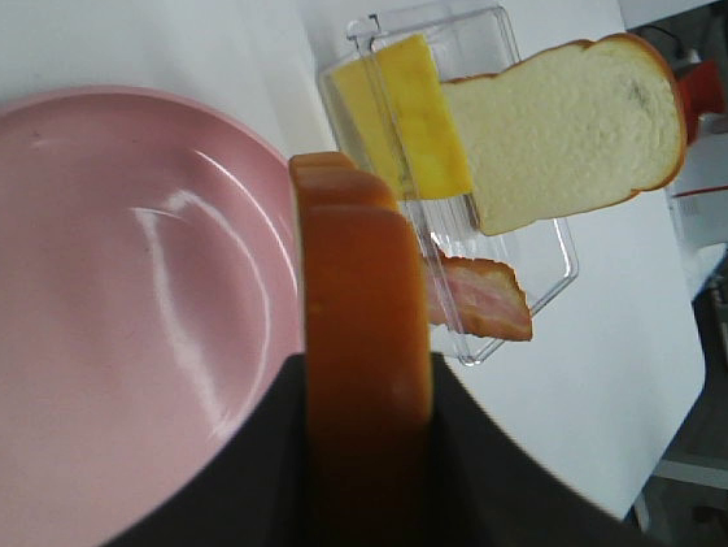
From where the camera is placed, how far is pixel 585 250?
55.2cm

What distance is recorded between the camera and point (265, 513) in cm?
7.2

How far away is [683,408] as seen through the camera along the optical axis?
0.667 metres

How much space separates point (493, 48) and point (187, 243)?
0.798ft

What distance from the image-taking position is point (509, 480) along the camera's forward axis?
78mm

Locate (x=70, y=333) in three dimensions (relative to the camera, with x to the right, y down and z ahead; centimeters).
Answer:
(-11.7, 2.3, 25.8)

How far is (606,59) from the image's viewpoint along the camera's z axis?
0.363 m

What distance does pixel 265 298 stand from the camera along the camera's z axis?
31.7 cm

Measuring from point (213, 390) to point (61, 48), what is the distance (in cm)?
16.2

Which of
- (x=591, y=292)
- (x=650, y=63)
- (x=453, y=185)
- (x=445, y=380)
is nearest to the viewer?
(x=445, y=380)

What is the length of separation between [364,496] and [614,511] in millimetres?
541

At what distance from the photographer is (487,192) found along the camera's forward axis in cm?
42.1

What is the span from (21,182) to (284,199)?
0.113 meters

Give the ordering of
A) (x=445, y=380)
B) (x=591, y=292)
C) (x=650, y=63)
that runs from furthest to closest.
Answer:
(x=591, y=292) → (x=650, y=63) → (x=445, y=380)

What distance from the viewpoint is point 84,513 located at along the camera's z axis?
0.258 m

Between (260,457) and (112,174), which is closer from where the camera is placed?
(260,457)

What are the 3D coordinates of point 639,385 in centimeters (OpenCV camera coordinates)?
(25.2, 10.2, 60.3)

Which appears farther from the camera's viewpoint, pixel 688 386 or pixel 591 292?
pixel 688 386

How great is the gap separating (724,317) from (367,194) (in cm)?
321.7

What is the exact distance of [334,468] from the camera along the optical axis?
89mm

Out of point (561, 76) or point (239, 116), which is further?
point (561, 76)

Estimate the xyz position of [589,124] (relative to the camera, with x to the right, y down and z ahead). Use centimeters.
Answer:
(13.4, -8.9, 37.8)
